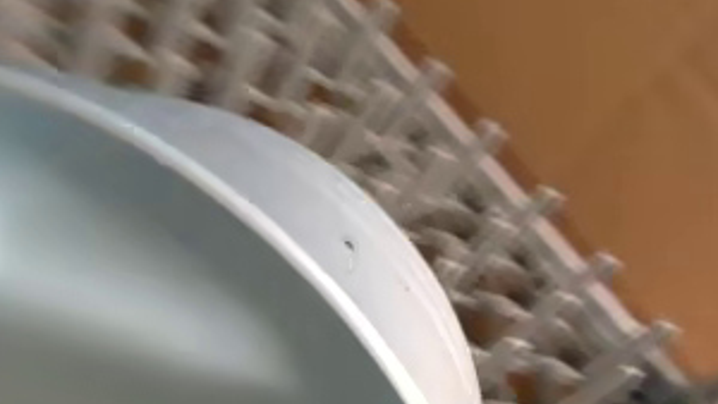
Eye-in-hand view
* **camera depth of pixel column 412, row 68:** 57.5 centimetres
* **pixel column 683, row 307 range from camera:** 56.4 centimetres
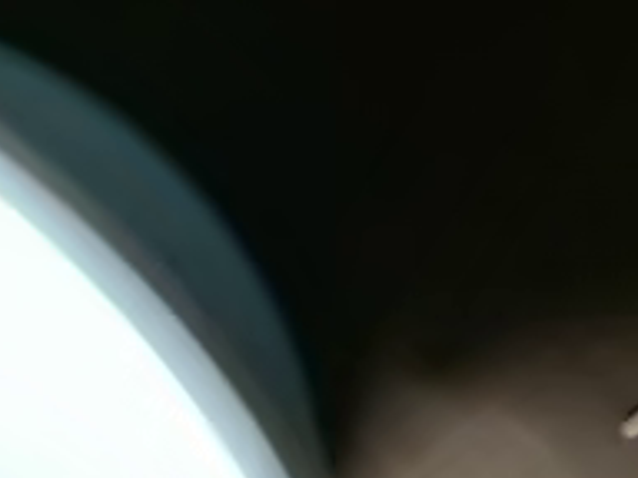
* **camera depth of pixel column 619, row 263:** 10.7 centimetres
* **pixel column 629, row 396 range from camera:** 11.1 centimetres
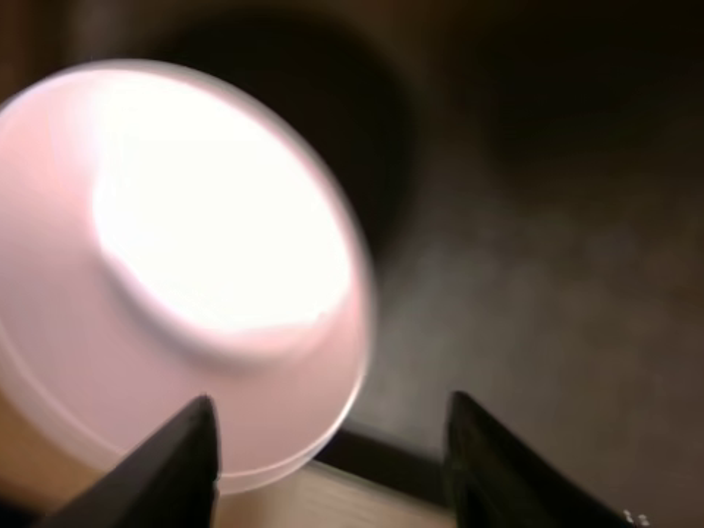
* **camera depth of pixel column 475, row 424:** 8.0 centimetres
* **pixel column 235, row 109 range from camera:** 14.5 centimetres
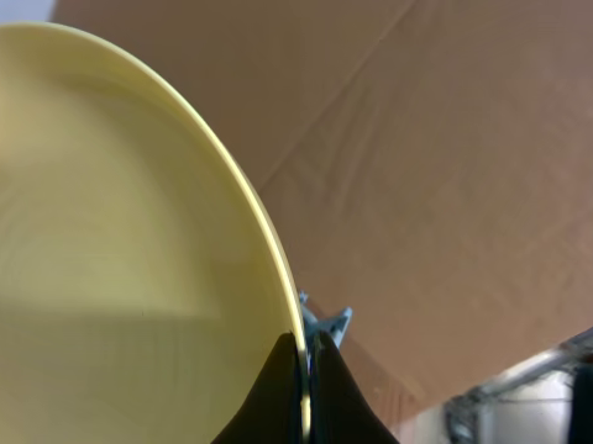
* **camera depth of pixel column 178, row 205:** 14.1 centimetres
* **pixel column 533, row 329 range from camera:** 50.6 centimetres
